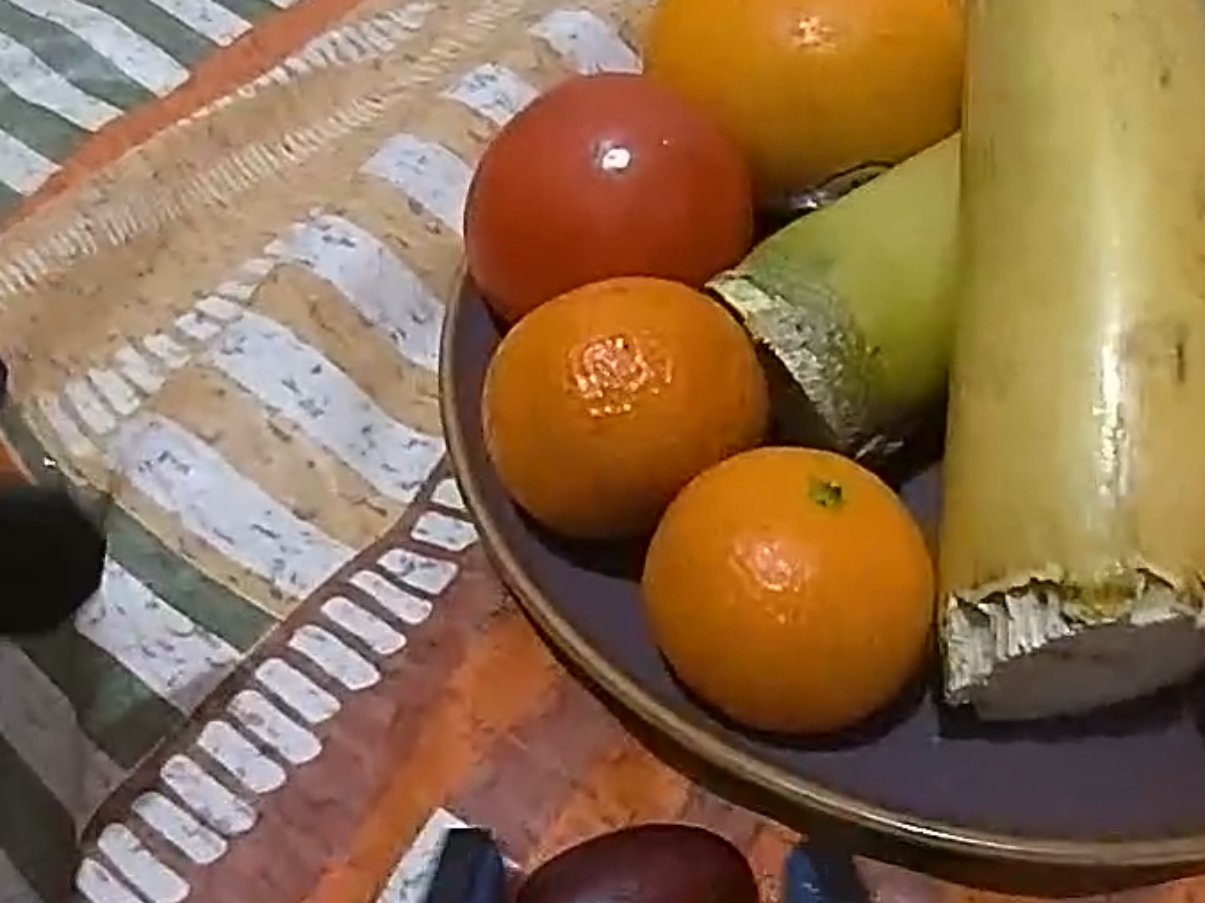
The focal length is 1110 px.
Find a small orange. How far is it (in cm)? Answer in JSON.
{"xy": [790, 574], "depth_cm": 11.9}
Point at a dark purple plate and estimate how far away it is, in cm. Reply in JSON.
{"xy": [1186, 775], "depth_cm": 11.8}
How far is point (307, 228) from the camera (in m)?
0.192
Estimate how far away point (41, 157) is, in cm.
25.2
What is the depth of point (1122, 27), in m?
0.115
